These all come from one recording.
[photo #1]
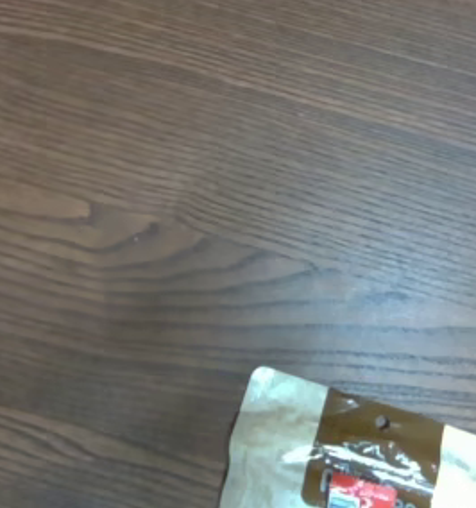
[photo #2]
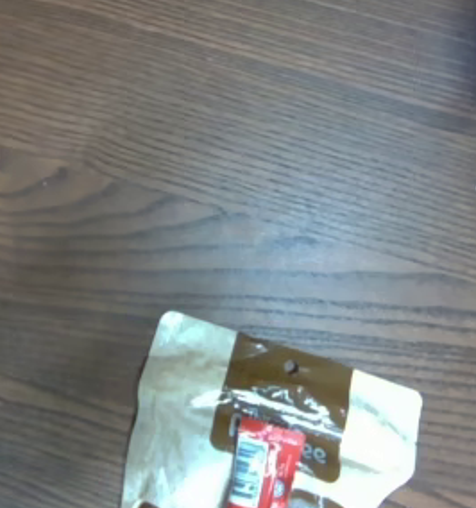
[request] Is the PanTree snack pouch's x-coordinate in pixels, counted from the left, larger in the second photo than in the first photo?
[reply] no
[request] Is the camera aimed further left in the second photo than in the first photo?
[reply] no
